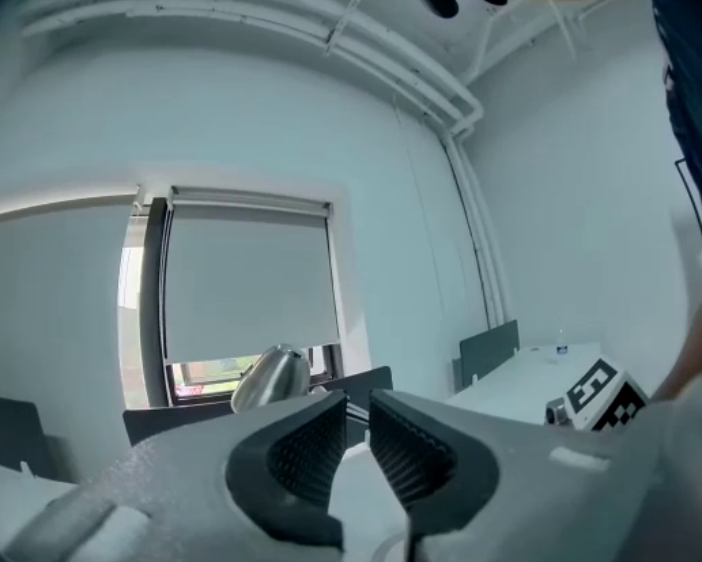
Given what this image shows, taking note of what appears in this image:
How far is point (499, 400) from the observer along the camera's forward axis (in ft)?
2.09

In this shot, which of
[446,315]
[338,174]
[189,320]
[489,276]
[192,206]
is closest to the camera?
[189,320]

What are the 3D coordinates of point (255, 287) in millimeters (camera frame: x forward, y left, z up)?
(798, 388, -25)

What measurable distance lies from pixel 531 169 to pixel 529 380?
155.9cm

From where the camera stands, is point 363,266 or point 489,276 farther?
point 489,276

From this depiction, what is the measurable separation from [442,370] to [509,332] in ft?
2.08

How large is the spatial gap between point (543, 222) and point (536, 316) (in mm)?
711

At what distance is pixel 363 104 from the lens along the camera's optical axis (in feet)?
3.91

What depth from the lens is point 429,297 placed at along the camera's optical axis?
0.99m

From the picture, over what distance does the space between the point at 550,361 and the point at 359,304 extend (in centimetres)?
115.6

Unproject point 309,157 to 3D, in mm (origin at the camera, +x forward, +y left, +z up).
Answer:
(868, 196, 569)

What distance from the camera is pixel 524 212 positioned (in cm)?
125.2

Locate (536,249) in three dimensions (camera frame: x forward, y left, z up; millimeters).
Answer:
(1185, -1375, 253)

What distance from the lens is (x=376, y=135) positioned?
1.15m

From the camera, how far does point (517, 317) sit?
128.2cm

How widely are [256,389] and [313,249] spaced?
2.836 ft

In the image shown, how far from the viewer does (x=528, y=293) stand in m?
1.23

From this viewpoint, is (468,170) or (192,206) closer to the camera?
(192,206)

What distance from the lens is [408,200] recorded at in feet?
3.65

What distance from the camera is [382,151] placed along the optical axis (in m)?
1.13

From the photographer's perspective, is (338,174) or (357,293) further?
(338,174)

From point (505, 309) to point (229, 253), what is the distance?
173.3cm

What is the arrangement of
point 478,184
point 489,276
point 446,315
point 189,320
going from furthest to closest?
point 478,184, point 489,276, point 446,315, point 189,320
